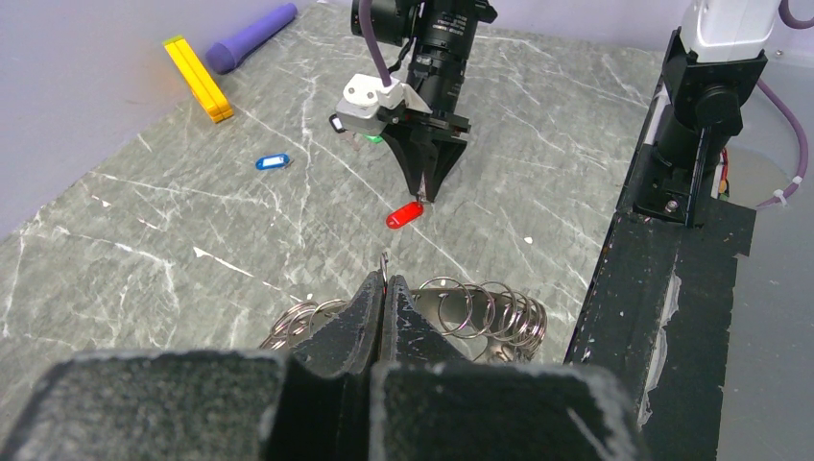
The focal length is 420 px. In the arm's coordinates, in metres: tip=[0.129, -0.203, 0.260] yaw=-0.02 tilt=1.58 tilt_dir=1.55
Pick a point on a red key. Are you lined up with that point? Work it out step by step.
Red key: at (402, 216)
Where the gripper would land if lowered vertically: (431, 445)
Gap right in the picture ≈ -0.027 m
Gap up in the picture ≈ 0.249 m
Picture right, in the arm's axes = (cos(yaw), sin(yaw)) = (cos(-0.02), sin(-0.02)) = (1.000, -0.020)
Picture up, in the arm's axes = (-sin(yaw), cos(yaw)) = (0.020, 1.000)
Move = gap right · picture right + gap up · picture up = -0.027 · (1.000, -0.020) + 0.249 · (0.020, 1.000) = (-0.022, 0.250) m
New position = tip + move = (0.129, -0.203) + (-0.022, 0.250) = (0.107, 0.047) m
Length of the move = √((-0.022)² + 0.250²) = 0.251 m
Lined up (within 0.02 m)? 0.251 ≥ 0.02, so no
